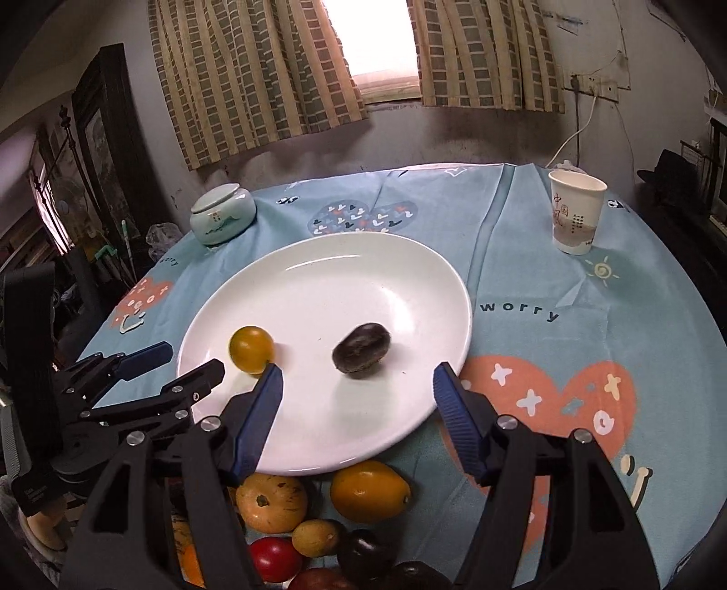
How far away from the viewer does the spot at pixel x=363, y=388 sit?
0.19 m
From where this photo was taken, how far away is the spot at pixel x=256, y=267?
0.31 m
Along the viewing direction, how far away is the spot at pixel x=330, y=180?
0.55 m
depth from camera for the spot at pixel x=348, y=523
0.12 m
how far apart the spot at pixel x=348, y=523 and the spot at pixel x=323, y=525
0.02 m
How far is it from the spot at pixel x=330, y=180 over to the spot at pixel x=288, y=176?
0.65 m
